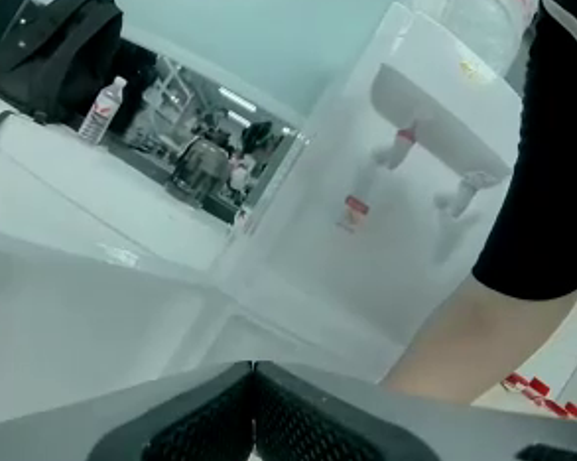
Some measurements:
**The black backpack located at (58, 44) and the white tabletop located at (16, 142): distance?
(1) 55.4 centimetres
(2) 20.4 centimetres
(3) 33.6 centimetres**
3

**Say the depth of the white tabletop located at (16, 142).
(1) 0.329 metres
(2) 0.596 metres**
2

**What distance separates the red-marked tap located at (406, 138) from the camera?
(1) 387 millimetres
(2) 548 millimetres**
1

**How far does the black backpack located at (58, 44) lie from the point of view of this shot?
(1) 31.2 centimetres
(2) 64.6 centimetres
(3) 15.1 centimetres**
2

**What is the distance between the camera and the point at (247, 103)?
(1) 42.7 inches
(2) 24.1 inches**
1

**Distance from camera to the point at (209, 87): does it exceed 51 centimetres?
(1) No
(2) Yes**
2

